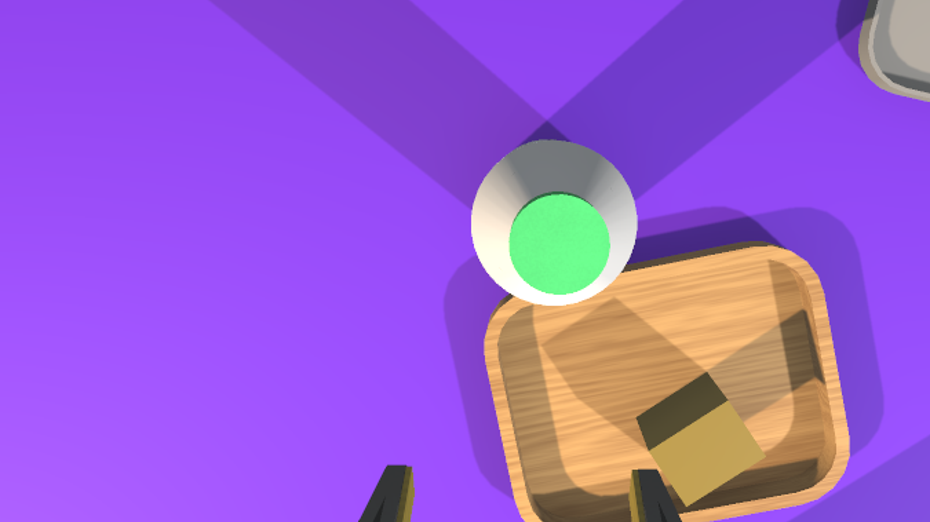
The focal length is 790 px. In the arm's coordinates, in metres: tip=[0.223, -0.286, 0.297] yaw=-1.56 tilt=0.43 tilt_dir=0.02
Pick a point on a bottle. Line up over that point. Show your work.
Bottle: pixel (554, 222)
Where the gripper would land: (527, 256)
Offset right in the picture ≈ 0.008 m
Offset up in the picture ≈ 0.039 m
Picture right, in the arm's axes = (cos(yaw), sin(yaw)) = (cos(-1.56), sin(-1.56)) = (0.011, -1.000)
Picture up, in the arm's axes = (-sin(yaw), cos(yaw)) = (1.000, 0.011)
Move = offset right × picture right + offset up × picture up = 0.008 × (0.011, -1.000) + 0.039 × (1.000, 0.011) = (0.039, -0.008) m
New position = tip + move = (0.223, -0.286) + (0.039, -0.008) = (0.262, -0.294) m
Distance to move = √(0.039² + (-0.008)²) = 0.040 m
Lined up to begin with (within 0.02 m)? 0.040 ≥ 0.02, so no
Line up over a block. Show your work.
Block: pixel (697, 438)
Where the gripper would land: (527, 256)
Offset right in the picture ≈ 0.082 m
Offset up in the picture ≈ -0.079 m
Picture right, in the arm's axes = (cos(yaw), sin(yaw)) = (cos(-1.56), sin(-1.56)) = (0.011, -1.000)
Picture up, in the arm's axes = (-sin(yaw), cos(yaw)) = (1.000, 0.011)
Move = offset right × picture right + offset up × picture up = 0.082 × (0.011, -1.000) + (-0.079) × (1.000, 0.011) = (-0.078, -0.083) m
New position = tip + move = (0.223, -0.286) + (-0.078, -0.083) = (0.145, -0.369) m
Distance to move = √((-0.078)² + (-0.083)²) = 0.114 m
Lined up to begin with (within 0.02 m)? 0.114 ≥ 0.02, so no
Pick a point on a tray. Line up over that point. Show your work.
Tray: pixel (651, 353)
Where the gripper would land: (527, 256)
Offset right in the picture ≈ 0.066 m
Offset up in the picture ≈ -0.051 m
Picture right, in the arm's axes = (cos(yaw), sin(yaw)) = (cos(-1.56), sin(-1.56)) = (0.011, -1.000)
Picture up, in the arm's axes = (-sin(yaw), cos(yaw)) = (1.000, 0.011)
Move = offset right × picture right + offset up × picture up = 0.066 × (0.011, -1.000) + (-0.051) × (1.000, 0.011) = (-0.050, -0.067) m
New position = tip + move = (0.223, -0.286) + (-0.050, -0.067) = (0.173, -0.353) m
Distance to move = √((-0.050)² + (-0.067)²) = 0.084 m
Lined up to begin with (within 0.02 m)? 0.084 ≥ 0.02, so no
